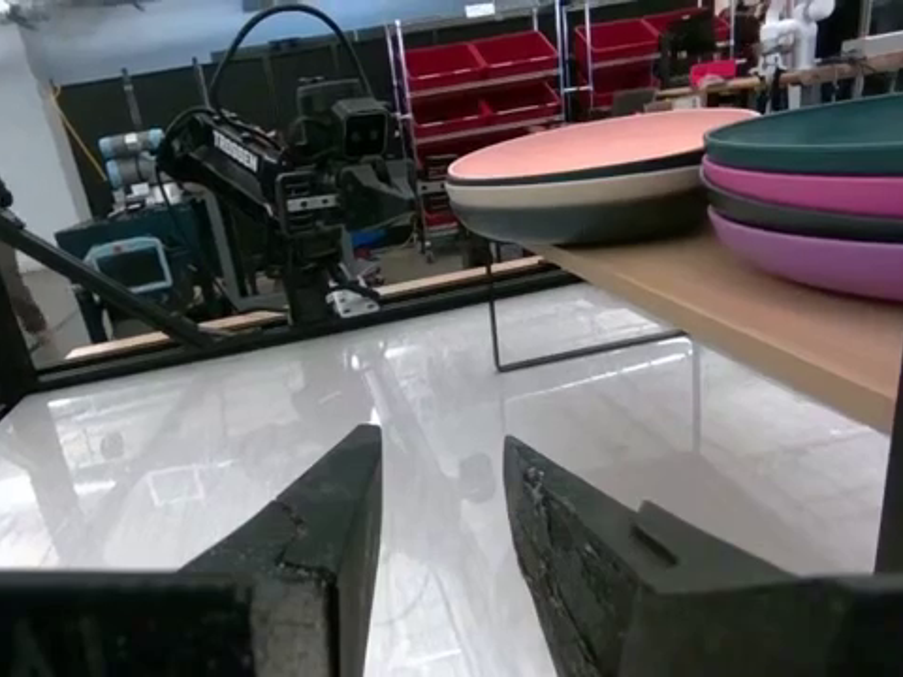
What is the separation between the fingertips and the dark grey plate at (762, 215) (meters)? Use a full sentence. The gap between the jaw tips and the dark grey plate at (762, 215) is about 0.184 m.
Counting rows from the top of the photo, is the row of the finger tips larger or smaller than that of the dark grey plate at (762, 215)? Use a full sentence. The row number is larger for the finger tips.
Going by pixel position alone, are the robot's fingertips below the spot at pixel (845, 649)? No.
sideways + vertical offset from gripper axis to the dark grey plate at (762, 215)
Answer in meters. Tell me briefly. It's 0.131 m to the right and 0.021 m up.
